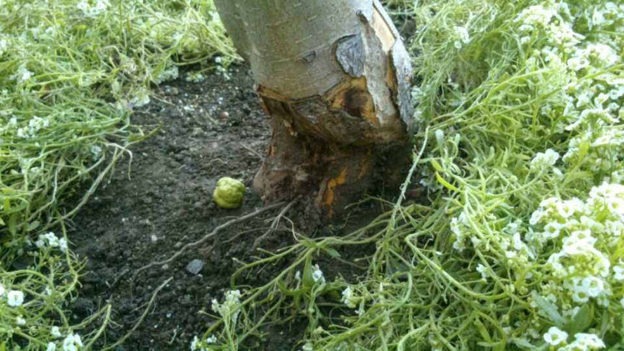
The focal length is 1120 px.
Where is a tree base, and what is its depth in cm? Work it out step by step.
Position in the image: (325, 166)
Opposite edges: (265, 158), (404, 176)
Size in pixels = √((404 - 265)² + (176 - 158)²) = 140 px
Real size ≈ 11.0 cm
Distance from the camera = focal length · real size / size in pixels = 1120 · 11.0 / 140 = 88.0 cm
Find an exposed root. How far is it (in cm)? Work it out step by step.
Position in the image: (207, 237)
Opposite edges: (132, 276), (283, 202)
Size in pixels = √((283 - 132)² + (276 - 202)²) = 168 px
Real size ≈ 13.2 cm
Distance from the camera = focal length · real size / size in pixels = 1120 · 13.2 / 168 = 88.0 cm
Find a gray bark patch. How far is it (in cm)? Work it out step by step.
Position in the image: (403, 84)
Opposite edges: (398, 41), (410, 134)
Size in pixels = √((410 - 398)² + (134 - 41)²) = 94 px
Real size ≈ 6.9 cm
Distance from the camera = focal length · real size / size in pixels = 1120 · 6.9 / 94 = 82.2 cm
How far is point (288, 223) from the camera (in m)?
0.886
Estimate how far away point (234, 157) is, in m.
0.962
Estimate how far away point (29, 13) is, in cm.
104.1
